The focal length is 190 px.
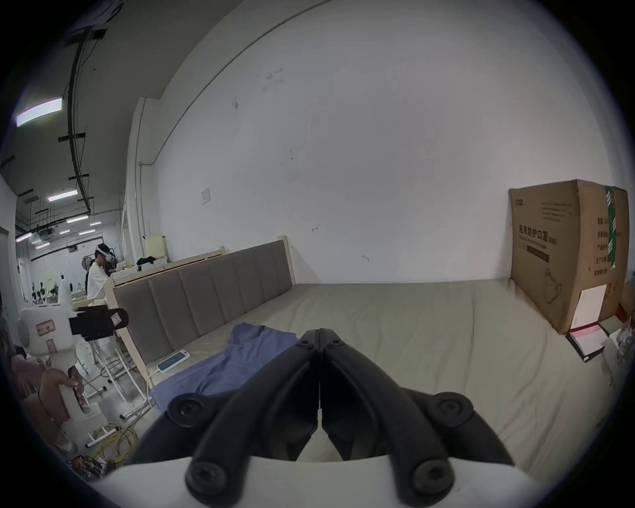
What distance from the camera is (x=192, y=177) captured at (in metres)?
2.003

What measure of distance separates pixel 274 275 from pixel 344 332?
71.6cm

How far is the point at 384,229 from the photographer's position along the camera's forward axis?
1.060 metres

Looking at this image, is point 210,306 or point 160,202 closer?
point 210,306

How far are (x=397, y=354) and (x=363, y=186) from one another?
35.97 inches

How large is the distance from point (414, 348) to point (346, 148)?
111.5 cm

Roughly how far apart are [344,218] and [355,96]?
0.833 meters

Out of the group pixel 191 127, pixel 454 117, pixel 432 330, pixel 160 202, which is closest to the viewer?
pixel 432 330

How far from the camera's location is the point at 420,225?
0.949 meters

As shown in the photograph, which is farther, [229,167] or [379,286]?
[229,167]

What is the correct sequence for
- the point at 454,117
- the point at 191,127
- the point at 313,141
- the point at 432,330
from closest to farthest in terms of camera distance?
the point at 432,330
the point at 454,117
the point at 313,141
the point at 191,127

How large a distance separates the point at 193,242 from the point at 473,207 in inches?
118.29

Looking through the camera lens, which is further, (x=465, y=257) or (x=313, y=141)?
(x=313, y=141)

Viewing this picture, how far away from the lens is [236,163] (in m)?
1.541

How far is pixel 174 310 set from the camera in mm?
668

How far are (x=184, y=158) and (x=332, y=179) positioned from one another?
96.39 inches

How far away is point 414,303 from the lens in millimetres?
774

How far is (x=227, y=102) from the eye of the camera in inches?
57.47

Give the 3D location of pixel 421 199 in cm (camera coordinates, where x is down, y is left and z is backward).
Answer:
(-30.4, -58.0, -91.2)

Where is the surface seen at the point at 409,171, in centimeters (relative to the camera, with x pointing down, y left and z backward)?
(-46.2, -51.8, -90.6)

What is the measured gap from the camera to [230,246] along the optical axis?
1826mm

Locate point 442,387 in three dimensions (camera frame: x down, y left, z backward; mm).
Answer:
(327, -308, -316)

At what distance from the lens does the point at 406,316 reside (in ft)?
2.273
